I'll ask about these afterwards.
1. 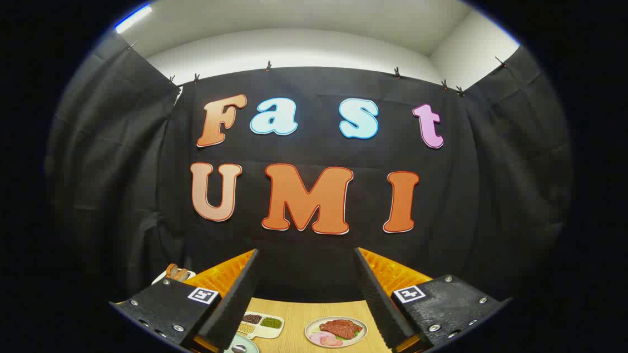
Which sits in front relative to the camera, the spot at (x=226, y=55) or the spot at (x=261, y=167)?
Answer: the spot at (x=261, y=167)
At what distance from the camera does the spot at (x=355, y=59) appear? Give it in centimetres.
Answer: 112.0 centimeters
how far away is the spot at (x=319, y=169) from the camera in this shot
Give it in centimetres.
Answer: 76.8 centimeters
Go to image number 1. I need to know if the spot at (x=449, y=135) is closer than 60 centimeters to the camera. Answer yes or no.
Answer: no
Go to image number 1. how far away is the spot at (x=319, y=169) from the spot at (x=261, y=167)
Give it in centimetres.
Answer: 25.6 centimeters
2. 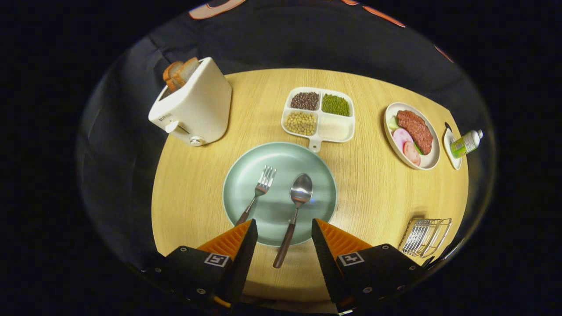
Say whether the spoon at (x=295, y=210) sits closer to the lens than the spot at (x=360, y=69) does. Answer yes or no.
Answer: yes
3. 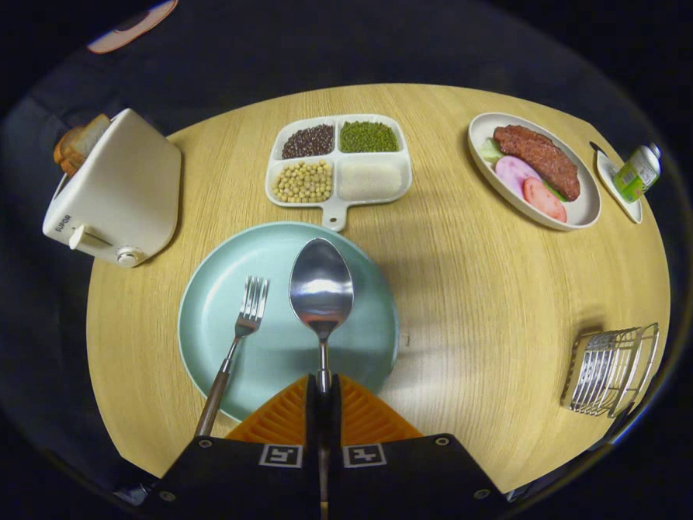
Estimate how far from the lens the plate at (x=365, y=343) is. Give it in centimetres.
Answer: 20.4 centimeters
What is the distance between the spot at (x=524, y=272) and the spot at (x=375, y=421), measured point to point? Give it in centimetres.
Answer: 22.5 centimeters
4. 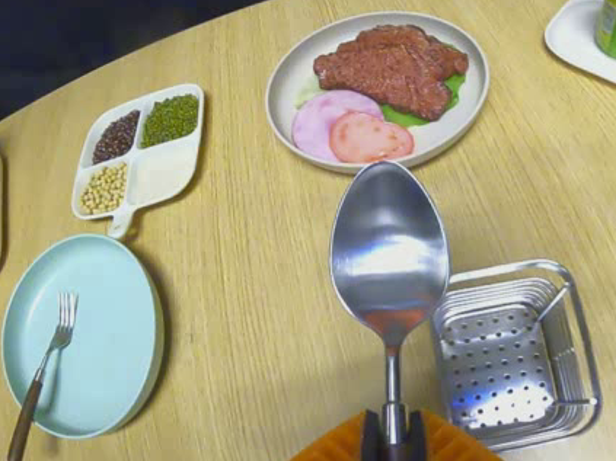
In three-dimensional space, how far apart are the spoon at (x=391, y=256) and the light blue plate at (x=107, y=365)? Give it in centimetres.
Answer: 33.1 centimeters
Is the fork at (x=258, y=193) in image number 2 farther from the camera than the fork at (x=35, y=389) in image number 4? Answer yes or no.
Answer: no
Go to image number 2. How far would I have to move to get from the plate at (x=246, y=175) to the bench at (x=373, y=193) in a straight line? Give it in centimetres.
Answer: 26.6 centimeters
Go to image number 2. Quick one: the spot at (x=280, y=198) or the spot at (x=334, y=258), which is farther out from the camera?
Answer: the spot at (x=280, y=198)
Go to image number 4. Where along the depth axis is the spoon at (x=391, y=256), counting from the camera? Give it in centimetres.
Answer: 15.9 centimeters
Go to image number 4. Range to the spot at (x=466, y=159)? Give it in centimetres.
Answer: 37.0 centimeters
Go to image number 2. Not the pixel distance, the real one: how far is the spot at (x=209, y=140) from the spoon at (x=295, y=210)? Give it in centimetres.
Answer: 26.1 centimeters
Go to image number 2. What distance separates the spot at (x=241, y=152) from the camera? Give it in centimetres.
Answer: 31.6 centimeters
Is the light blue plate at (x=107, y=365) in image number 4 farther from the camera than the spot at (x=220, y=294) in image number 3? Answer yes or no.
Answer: yes
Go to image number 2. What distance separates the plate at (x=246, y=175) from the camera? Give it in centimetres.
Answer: 28.3 centimeters
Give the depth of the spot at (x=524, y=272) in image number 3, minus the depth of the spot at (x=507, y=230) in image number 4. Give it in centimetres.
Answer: -11.9 centimeters
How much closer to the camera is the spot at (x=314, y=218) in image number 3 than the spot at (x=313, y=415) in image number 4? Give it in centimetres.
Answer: 5.2 centimeters
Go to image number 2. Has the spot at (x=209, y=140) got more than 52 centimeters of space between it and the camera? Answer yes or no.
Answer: no
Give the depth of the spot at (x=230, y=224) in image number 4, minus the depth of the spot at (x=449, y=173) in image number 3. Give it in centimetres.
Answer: 15.0 centimeters
